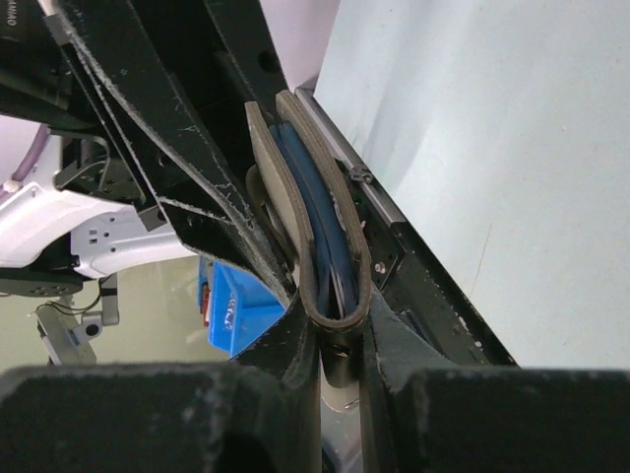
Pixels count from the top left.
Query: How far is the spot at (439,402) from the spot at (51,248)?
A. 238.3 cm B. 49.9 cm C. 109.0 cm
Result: B
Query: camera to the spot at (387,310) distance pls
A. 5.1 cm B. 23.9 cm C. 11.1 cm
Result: C
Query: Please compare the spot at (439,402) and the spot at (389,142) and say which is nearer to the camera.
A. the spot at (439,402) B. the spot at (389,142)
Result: A
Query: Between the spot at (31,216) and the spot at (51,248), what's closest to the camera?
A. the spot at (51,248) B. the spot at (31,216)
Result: B
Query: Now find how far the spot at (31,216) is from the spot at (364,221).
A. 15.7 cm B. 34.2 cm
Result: B
